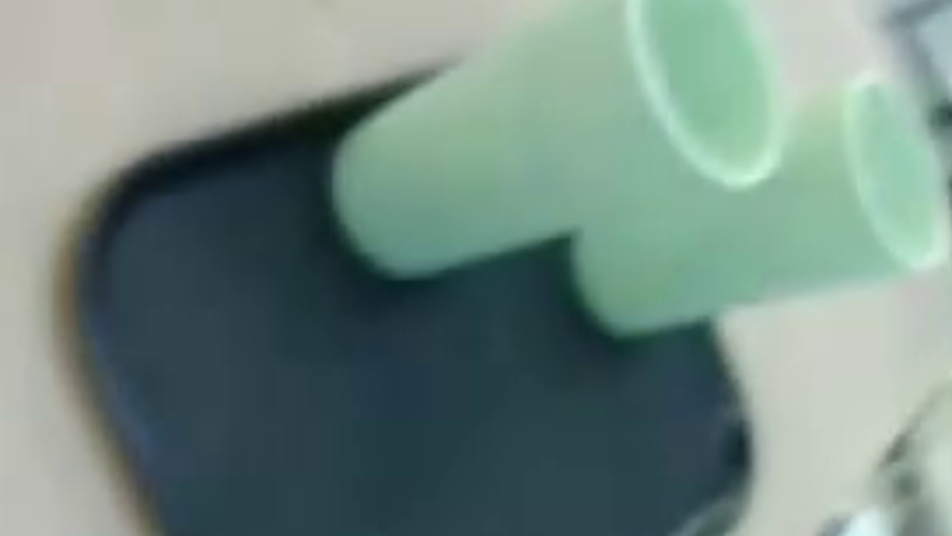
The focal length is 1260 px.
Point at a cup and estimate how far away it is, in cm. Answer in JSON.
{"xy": [631, 99], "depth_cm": 39.5}
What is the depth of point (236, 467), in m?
0.433
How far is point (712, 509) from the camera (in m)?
0.649
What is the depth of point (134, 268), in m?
0.415
